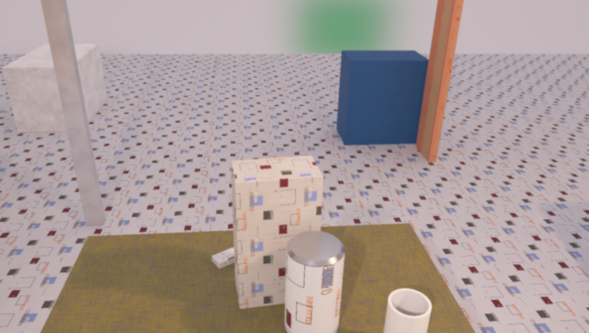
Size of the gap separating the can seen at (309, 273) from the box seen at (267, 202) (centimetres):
1.2
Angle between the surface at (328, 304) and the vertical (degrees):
0
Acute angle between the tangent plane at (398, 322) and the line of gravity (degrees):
0
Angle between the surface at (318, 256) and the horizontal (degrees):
0
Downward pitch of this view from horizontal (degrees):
26
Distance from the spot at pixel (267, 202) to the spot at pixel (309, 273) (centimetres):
9.6
